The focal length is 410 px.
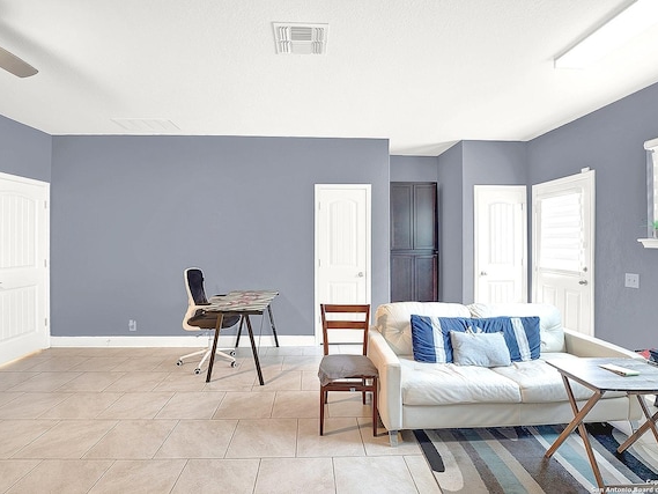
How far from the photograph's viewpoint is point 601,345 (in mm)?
2960

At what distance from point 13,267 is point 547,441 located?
17.9 ft

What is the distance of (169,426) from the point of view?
2979 mm

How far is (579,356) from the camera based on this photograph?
3.18 meters

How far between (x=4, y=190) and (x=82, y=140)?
1.14m

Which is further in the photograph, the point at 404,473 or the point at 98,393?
the point at 98,393

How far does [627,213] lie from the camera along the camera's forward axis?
3789 mm

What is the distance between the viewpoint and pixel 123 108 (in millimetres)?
4177

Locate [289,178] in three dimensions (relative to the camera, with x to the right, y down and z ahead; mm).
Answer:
(-513, -891, 5284)

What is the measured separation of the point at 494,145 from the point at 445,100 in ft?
6.40

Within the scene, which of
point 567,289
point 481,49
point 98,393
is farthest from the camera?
point 567,289

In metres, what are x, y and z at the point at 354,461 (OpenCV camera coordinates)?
(0.16, 1.31, 2.49)

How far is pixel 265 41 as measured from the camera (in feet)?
9.17

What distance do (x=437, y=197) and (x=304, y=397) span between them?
418 centimetres

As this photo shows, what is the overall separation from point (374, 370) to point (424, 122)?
10.1ft

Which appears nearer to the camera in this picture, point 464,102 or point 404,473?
point 404,473

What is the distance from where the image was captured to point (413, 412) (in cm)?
264

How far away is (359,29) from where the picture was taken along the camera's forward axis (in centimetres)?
263

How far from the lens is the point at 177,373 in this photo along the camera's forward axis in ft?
13.7

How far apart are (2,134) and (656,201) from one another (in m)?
6.45

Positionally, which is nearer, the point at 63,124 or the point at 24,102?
the point at 24,102

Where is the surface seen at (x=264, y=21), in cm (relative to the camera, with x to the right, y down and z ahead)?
(-41, -142, 255)

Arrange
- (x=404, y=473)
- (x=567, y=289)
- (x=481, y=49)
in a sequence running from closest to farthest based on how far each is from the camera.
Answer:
(x=404, y=473)
(x=481, y=49)
(x=567, y=289)
